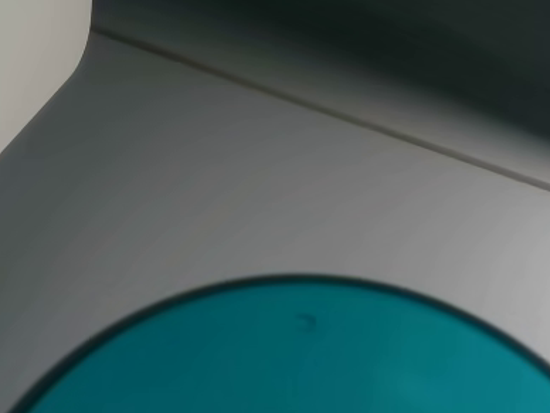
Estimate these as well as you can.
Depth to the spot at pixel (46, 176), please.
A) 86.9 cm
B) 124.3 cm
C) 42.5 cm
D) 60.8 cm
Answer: D) 60.8 cm
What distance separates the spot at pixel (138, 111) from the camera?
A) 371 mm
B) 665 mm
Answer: B) 665 mm
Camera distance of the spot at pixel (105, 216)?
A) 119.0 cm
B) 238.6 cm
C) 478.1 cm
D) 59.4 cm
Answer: D) 59.4 cm
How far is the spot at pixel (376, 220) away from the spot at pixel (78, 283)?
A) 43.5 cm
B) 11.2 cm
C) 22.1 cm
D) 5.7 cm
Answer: C) 22.1 cm
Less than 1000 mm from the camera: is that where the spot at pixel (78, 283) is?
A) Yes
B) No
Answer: A) Yes
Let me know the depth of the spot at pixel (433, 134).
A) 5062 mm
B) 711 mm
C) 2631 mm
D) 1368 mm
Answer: B) 711 mm
